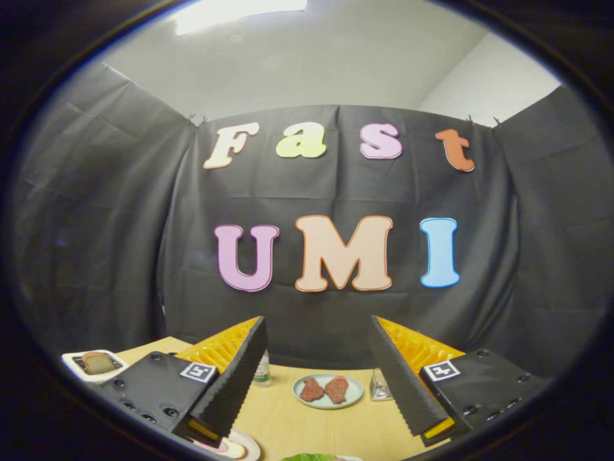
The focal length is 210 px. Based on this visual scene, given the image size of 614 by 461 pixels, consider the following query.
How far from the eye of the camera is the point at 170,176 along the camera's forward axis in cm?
95.8

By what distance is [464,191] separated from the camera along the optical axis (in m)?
0.700

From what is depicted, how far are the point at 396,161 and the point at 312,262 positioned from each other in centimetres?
59.6

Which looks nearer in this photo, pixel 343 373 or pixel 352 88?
pixel 343 373

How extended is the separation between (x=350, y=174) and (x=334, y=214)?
204 millimetres

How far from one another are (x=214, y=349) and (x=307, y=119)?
1.112m

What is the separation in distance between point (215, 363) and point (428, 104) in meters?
2.351

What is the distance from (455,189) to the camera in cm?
70.9

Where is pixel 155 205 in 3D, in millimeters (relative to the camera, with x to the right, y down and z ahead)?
(-794, -159, 879)

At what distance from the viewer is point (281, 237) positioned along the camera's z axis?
0.800m

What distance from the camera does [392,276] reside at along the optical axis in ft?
2.266

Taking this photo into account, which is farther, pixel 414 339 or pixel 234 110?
pixel 234 110

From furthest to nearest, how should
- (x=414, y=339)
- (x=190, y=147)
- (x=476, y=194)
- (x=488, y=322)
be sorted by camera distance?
(x=190, y=147) > (x=476, y=194) > (x=488, y=322) > (x=414, y=339)

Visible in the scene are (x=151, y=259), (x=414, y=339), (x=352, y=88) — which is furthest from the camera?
(x=352, y=88)

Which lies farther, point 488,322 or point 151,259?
point 151,259

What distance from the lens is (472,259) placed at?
0.626 metres

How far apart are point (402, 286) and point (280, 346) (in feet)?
1.797

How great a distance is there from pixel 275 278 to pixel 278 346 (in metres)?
0.328

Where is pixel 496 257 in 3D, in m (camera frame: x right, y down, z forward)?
(0.769, 0.115, 0.587)

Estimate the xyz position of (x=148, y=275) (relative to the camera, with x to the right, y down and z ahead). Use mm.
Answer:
(-784, 236, 782)

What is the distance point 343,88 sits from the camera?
1.542 m

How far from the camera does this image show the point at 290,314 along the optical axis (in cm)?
73.0

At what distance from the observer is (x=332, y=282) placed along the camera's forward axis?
72.6 centimetres
